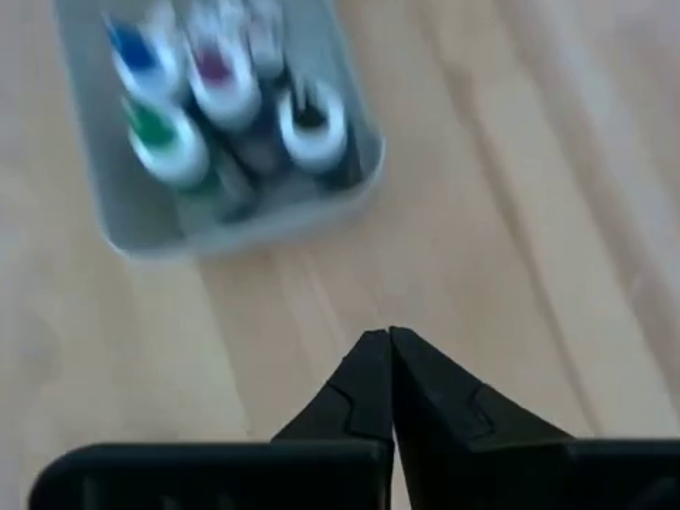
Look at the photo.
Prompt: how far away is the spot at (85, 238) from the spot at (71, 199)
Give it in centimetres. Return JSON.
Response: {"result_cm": 3.0}

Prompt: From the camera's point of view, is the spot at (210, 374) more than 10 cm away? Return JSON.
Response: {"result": true}

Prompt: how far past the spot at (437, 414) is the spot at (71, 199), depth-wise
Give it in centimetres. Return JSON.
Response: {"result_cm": 24.4}

